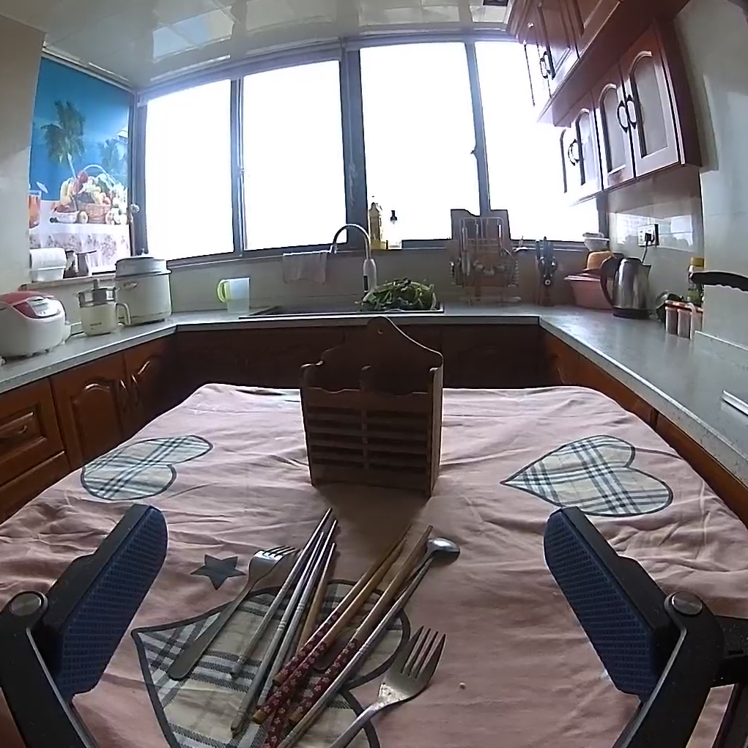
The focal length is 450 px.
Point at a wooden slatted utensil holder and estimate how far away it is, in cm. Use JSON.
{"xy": [371, 401], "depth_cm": 46.2}
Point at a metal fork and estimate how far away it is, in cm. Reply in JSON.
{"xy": [411, 672], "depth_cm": 23.9}
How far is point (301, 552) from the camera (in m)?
0.372
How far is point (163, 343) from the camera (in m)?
1.659
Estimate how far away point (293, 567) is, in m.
0.351
